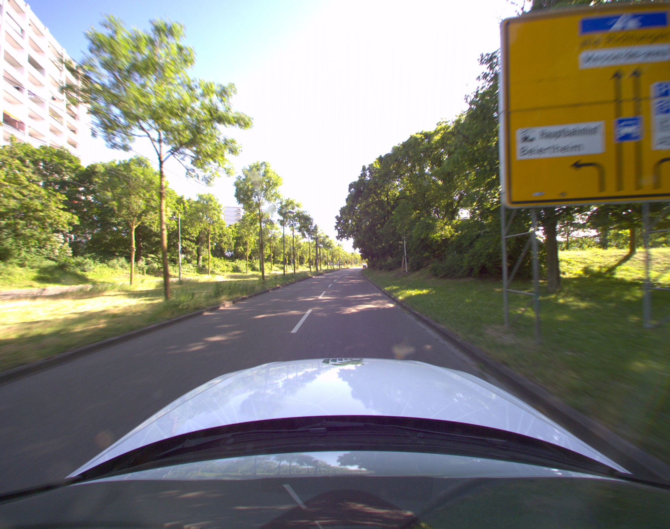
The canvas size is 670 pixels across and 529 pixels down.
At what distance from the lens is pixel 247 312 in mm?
8173

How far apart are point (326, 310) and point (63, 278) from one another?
27.6 meters

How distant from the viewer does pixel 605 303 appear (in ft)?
22.2

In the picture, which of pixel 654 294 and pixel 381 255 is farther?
pixel 381 255

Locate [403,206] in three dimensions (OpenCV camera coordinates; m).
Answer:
(4.98, -4.33, 19.47)

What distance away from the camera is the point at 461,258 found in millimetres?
14126

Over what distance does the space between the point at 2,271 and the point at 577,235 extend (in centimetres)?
7861

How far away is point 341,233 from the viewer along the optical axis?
38.1 metres

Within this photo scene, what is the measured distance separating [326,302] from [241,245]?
167 feet

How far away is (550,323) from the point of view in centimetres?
479

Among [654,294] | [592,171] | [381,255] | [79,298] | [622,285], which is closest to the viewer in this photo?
[592,171]

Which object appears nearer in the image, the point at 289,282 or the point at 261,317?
the point at 261,317

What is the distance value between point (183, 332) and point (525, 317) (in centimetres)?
768

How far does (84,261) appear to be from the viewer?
23.5m

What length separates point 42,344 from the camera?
14.6 feet

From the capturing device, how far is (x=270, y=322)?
6.76 metres

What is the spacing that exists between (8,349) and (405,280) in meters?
15.4

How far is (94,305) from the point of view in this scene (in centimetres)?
980

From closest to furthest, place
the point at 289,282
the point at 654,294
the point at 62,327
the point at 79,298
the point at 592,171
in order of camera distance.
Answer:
1. the point at 592,171
2. the point at 62,327
3. the point at 654,294
4. the point at 79,298
5. the point at 289,282

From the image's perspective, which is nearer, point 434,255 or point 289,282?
point 434,255

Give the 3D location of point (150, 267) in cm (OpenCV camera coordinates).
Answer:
(-2501, 59, 3310)

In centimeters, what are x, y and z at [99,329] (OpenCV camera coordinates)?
(-504, 138, 526)

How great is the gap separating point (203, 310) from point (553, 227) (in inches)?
482
